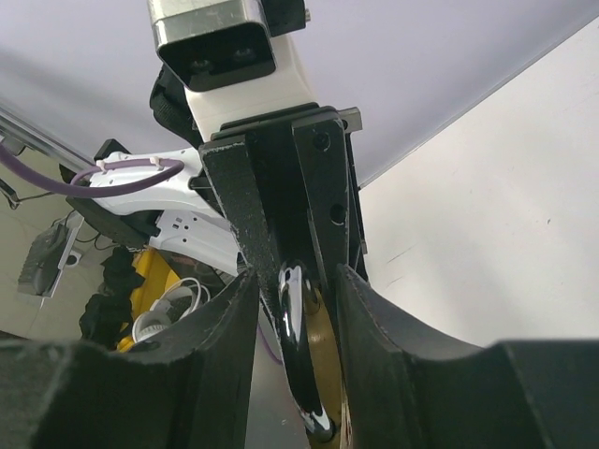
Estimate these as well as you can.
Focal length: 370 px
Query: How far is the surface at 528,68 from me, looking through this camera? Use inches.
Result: 25 in
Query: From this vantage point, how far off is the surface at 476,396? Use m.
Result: 0.04 m
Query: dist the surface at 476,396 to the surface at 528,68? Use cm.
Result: 77 cm
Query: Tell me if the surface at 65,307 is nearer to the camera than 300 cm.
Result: yes
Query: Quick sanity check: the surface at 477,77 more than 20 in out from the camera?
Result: yes
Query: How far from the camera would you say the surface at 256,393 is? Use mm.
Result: 671 mm
